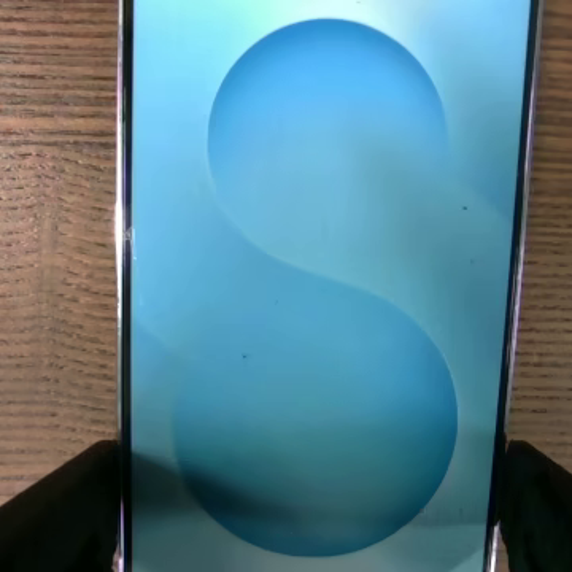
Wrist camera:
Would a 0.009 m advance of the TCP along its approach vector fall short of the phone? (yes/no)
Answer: yes
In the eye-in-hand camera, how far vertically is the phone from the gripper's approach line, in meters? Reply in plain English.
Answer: Just 0.06 m up.
